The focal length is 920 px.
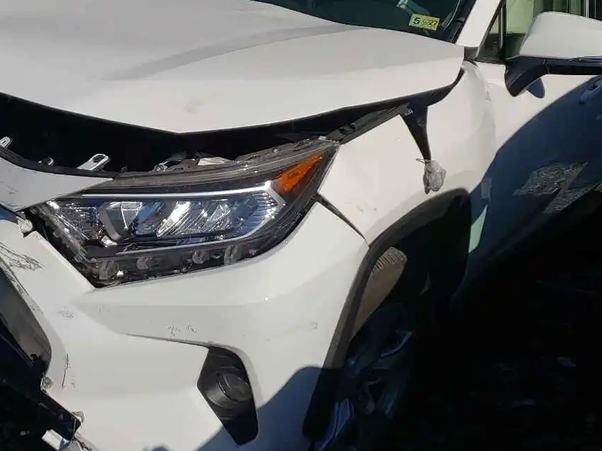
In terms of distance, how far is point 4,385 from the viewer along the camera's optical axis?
2.59 meters

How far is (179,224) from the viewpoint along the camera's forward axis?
224 centimetres

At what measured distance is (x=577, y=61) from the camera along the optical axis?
3.04m

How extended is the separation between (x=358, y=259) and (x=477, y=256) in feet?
3.21

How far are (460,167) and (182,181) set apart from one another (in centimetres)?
102

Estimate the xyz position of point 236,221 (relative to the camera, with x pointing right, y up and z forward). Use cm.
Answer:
(-16, 1, 226)

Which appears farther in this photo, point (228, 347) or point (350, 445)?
point (350, 445)

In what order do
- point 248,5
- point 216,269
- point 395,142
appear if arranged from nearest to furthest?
point 216,269
point 395,142
point 248,5

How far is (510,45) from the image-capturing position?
3.45 meters

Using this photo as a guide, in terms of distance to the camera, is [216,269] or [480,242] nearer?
[216,269]

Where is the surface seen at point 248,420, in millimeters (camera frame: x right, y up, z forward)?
(-131, -485, 2306)

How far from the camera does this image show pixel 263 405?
7.53 ft

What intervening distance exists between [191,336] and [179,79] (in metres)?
0.65

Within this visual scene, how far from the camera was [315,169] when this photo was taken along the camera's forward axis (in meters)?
2.36

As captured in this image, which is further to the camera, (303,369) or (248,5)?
(248,5)

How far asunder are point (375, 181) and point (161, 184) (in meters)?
0.60

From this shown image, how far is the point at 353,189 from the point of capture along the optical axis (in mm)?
2412

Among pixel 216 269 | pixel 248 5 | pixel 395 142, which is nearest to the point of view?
pixel 216 269

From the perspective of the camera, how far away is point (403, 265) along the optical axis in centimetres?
273

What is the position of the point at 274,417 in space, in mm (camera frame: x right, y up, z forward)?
(-67, -481, 2328)

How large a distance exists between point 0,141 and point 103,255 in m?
0.54

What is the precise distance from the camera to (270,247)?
2.24 m

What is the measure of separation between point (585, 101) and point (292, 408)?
2.12m
